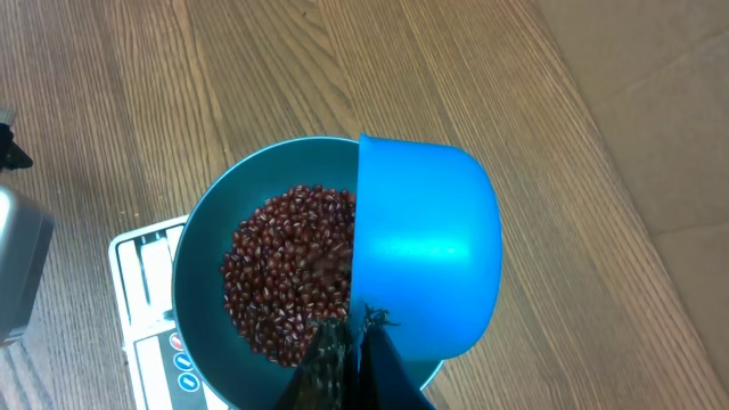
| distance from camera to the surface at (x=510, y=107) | 0.385 m |
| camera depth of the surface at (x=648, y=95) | 0.347 m |
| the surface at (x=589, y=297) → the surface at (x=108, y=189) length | 0.434 m |
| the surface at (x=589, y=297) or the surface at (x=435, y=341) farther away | the surface at (x=589, y=297) |
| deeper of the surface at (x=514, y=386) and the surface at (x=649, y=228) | the surface at (x=649, y=228) |
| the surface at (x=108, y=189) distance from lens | 0.299 m |
